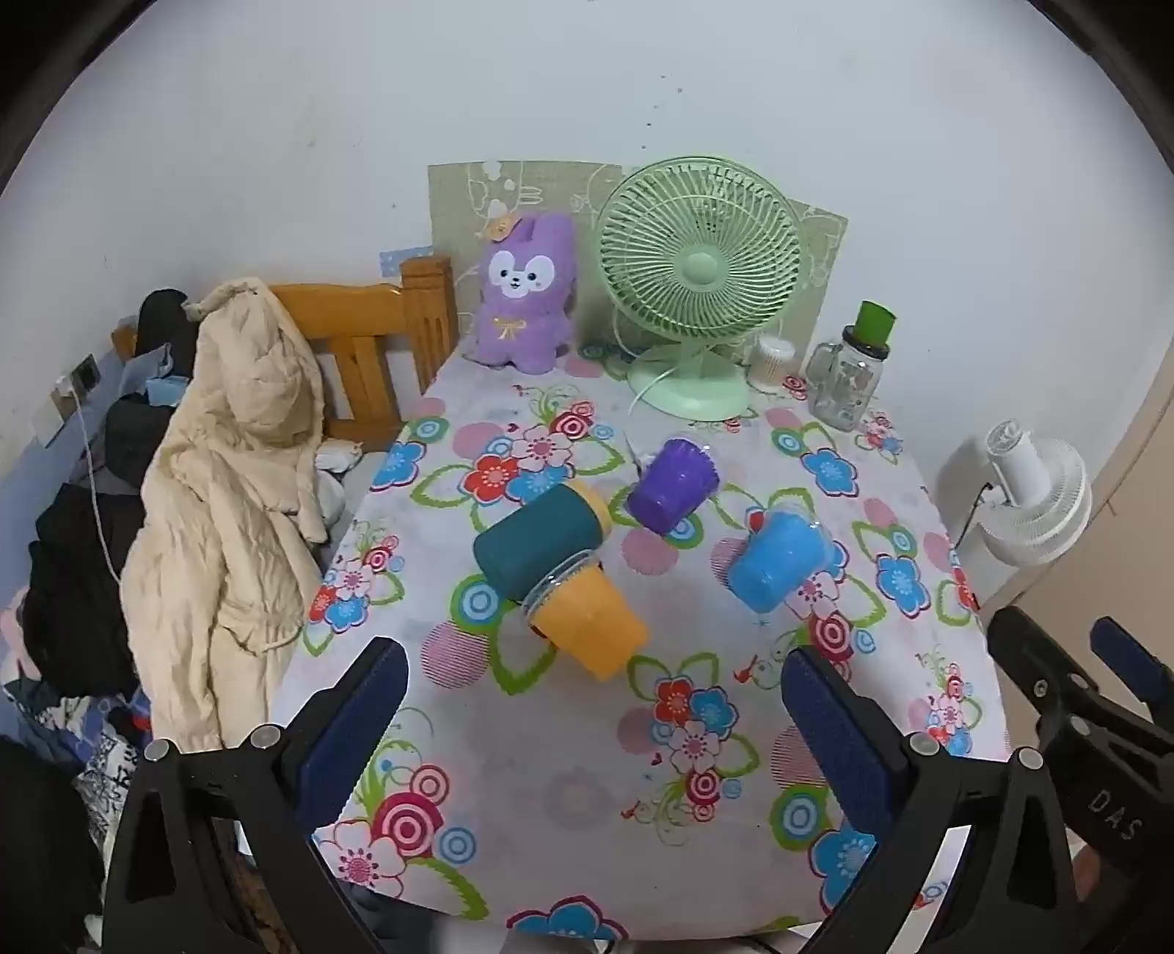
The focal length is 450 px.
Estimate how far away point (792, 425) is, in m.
0.570
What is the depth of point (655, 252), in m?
0.378
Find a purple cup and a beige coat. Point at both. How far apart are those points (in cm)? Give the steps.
Purple cup: at (679, 478), depth ≈ 40.3 cm
Beige coat: at (221, 577), depth ≈ 38.1 cm
Gap across the image ≈ 51.0 cm
Depth gap = 40.3 - 38.1 = 2.2 cm
Total distance = √(gap across the image² + depth gap²) = √(51.0² + 2.2²) = 51.0 cm
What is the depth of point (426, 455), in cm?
48.4
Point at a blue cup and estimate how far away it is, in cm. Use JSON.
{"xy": [789, 551], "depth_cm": 35.3}
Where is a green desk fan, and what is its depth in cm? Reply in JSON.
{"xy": [703, 260], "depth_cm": 36.8}
